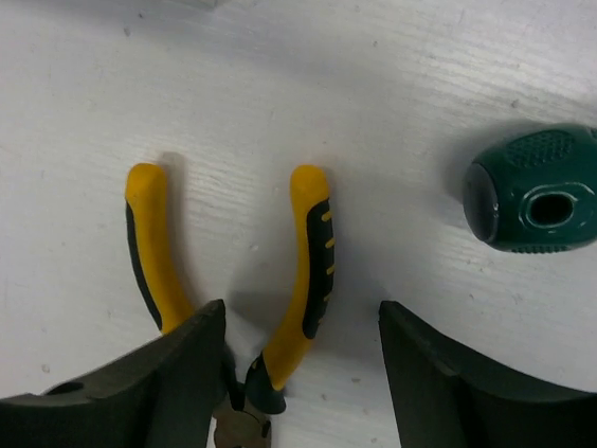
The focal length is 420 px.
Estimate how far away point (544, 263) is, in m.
0.137
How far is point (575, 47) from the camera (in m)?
0.115
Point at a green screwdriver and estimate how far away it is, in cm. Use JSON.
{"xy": [552, 187], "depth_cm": 9.8}
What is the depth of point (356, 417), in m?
0.169
